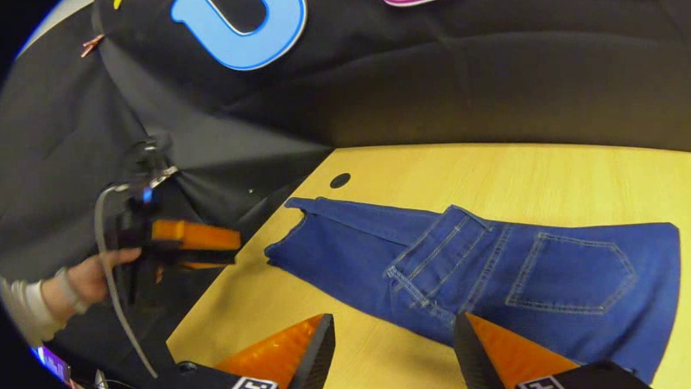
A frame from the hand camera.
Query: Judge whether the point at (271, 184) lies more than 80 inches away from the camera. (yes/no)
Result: No.
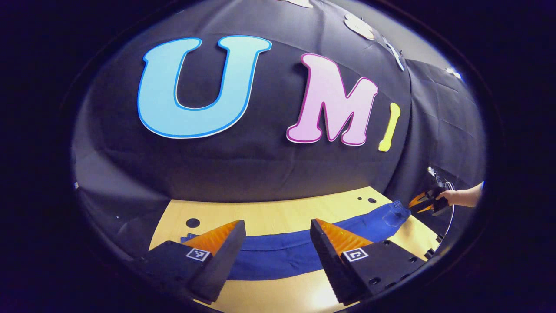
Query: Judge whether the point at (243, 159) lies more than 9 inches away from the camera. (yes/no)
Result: Yes.
